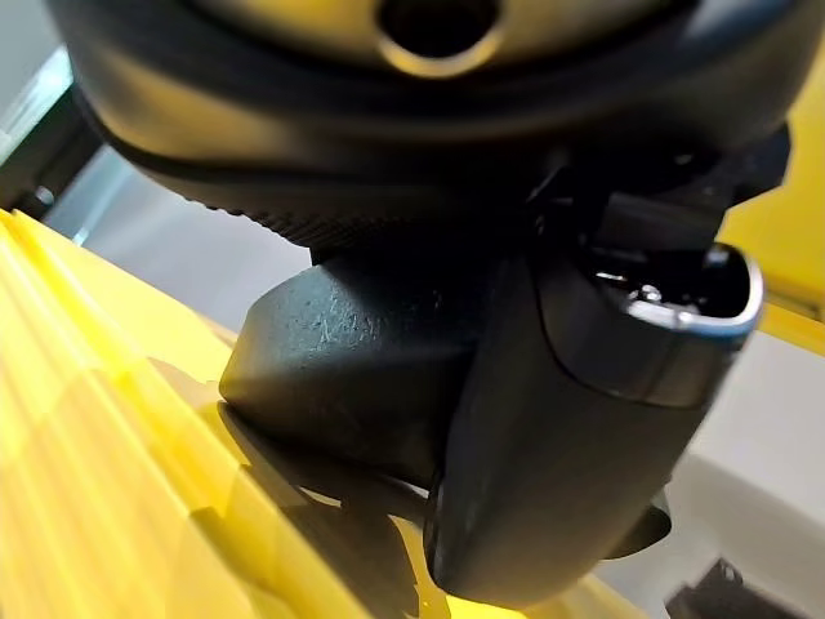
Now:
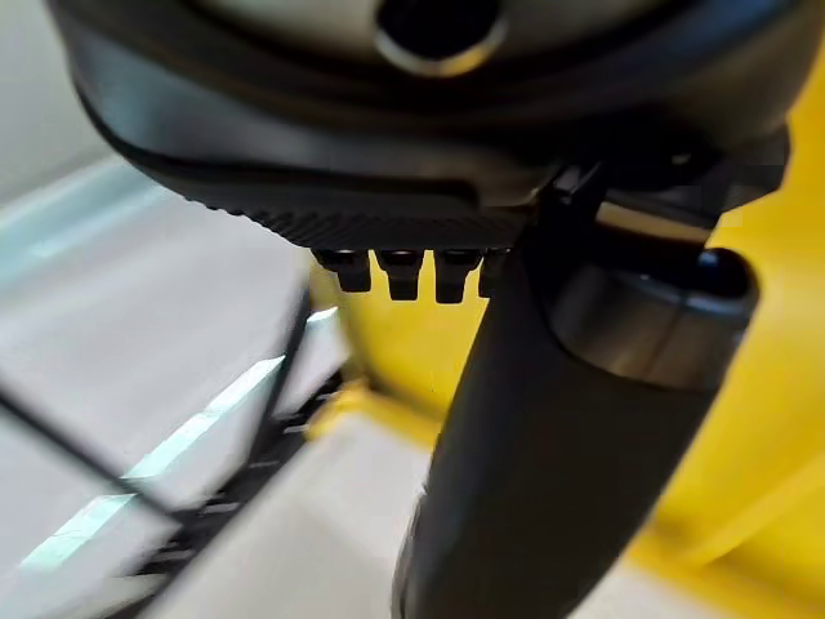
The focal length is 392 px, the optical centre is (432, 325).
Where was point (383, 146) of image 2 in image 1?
on the gripper
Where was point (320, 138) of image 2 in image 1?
on the gripper
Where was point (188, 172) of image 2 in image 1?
on the gripper
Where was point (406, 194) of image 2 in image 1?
on the gripper
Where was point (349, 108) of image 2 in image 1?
on the gripper
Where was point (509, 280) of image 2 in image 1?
on the gripper
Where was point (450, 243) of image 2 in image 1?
on the gripper
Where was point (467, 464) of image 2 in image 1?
on the gripper
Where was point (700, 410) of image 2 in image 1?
on the gripper
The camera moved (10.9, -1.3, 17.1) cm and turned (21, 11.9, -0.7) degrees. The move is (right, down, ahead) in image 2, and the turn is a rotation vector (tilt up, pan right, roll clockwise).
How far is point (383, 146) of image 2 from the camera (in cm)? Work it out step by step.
Same point in image 1: it moves with the camera, so can't triangulate
Depth ≈ 5.0 cm
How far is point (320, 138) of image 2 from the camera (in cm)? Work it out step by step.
Same point in image 1: it moves with the camera, so can't triangulate
Depth ≈ 5.0 cm
